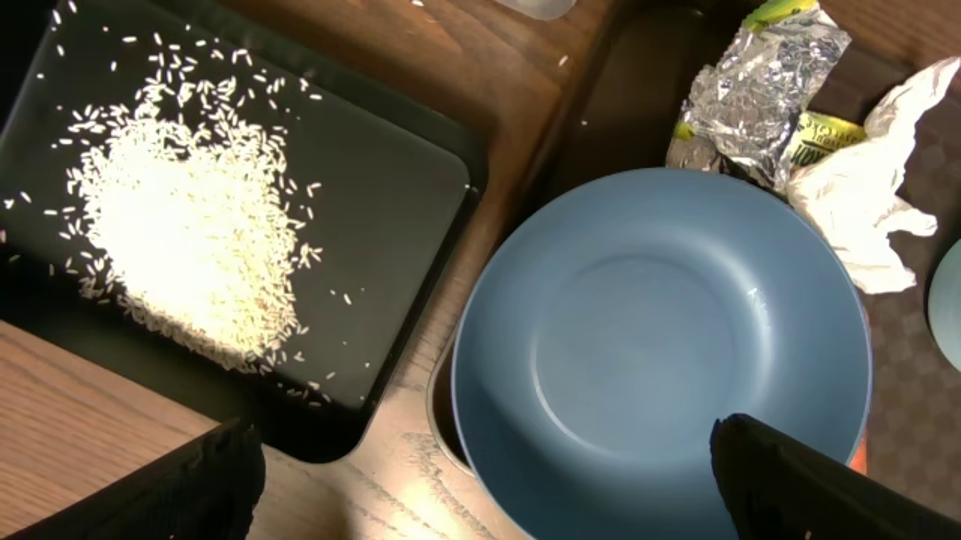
Prompt: What's the distance between the gripper's fingertips and the tissue? Tell me briefly.
Response: 25.9 cm from the fingertips.

Prompt: Does the direction the gripper faces take it within 2 cm of the black bin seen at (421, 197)?
Response: no

Prompt: In the wrist cam view, is the foil ball up or down from where the gripper points, and by how much? Tell me briefly.
Response: Just 4.8 cm up.

Prompt: How far are you from the yellow-green wrapper? Measure from the fingertips. Tell me briefly.
Response: Distance is 26.0 cm.

Prompt: How far does the TCP still need to travel forward to reach the level of the black bin? Tell me briefly.
Response: I'd say 19.4 cm.

